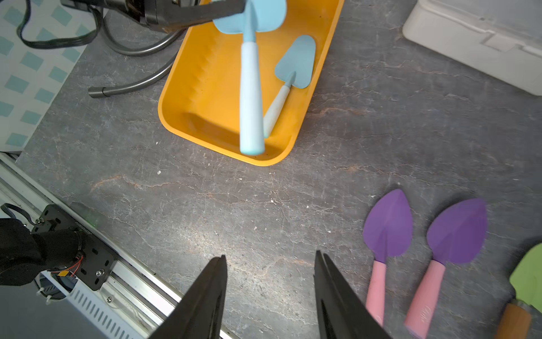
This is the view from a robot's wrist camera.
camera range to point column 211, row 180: 37.2 centimetres
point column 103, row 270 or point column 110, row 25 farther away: Point column 110, row 25
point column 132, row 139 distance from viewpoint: 41.0 centimetres
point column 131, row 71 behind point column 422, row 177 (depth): 11.2 centimetres
